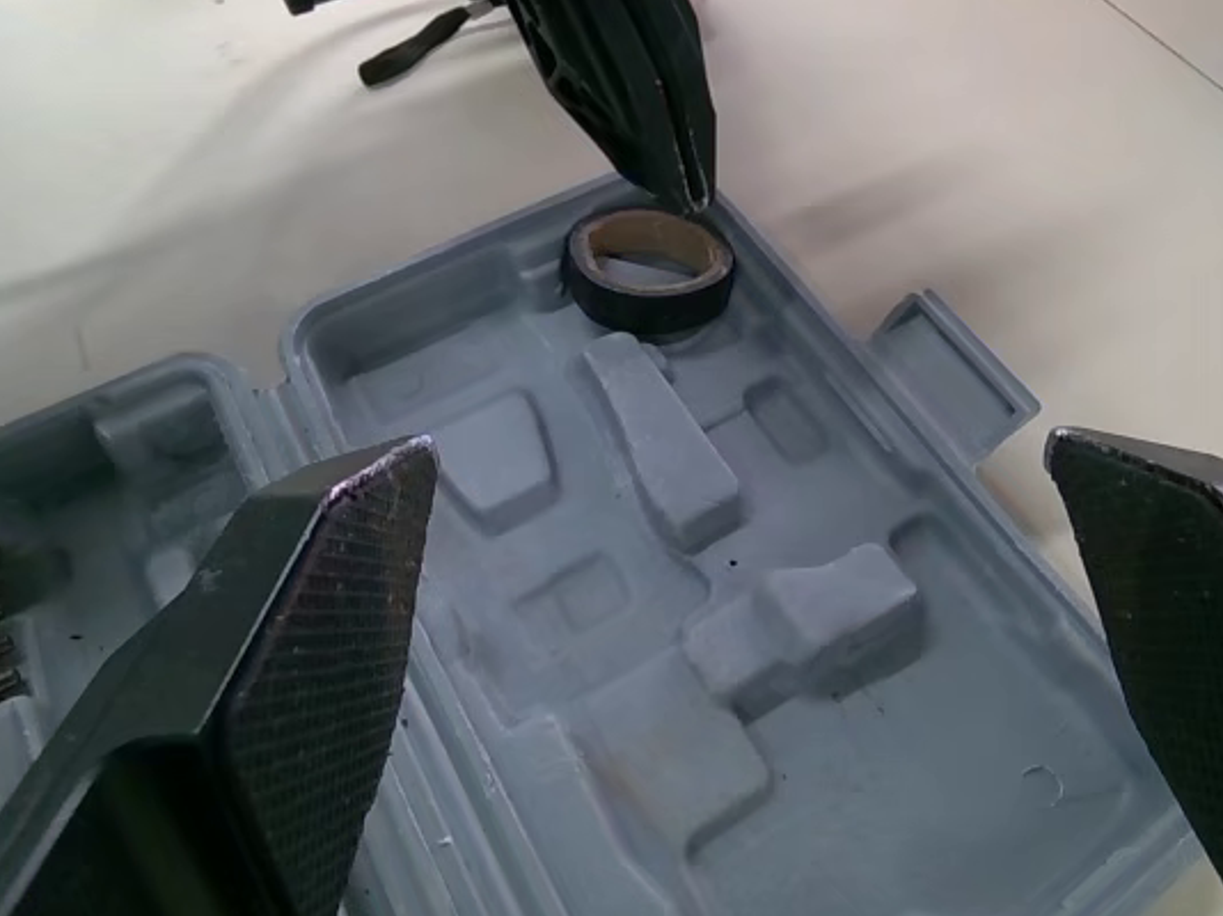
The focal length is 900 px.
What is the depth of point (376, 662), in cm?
8.1
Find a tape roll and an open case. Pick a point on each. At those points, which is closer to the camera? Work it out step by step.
Tape roll: at (646, 264), depth ≈ 24.2 cm
Open case: at (894, 802), depth ≈ 17.3 cm
Depths: 17.3 < 24.2
Closer to the camera: open case
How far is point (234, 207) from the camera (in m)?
0.26
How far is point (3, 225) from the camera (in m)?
0.26
